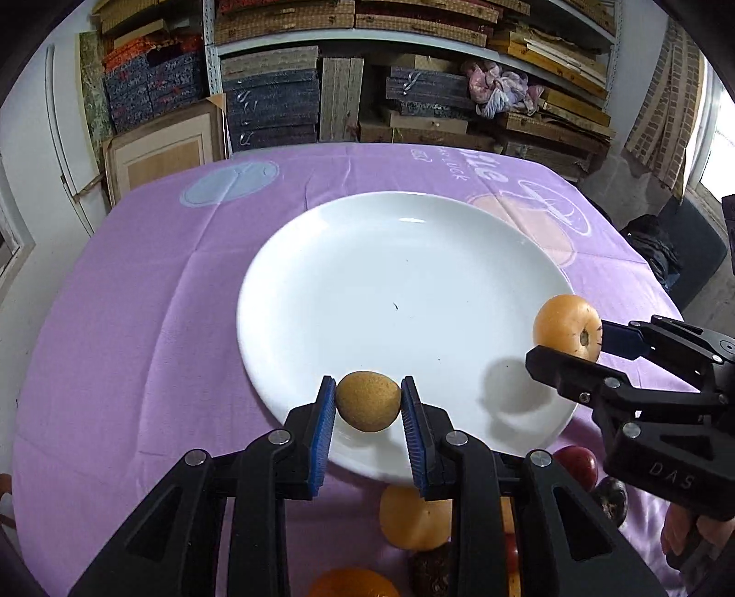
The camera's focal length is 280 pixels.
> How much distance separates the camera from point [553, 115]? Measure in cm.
84.4 cm
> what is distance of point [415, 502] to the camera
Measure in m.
0.111 m
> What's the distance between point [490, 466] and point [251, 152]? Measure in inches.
51.9 in
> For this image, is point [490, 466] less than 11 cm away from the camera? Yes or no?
yes
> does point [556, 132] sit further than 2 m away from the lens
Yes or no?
no
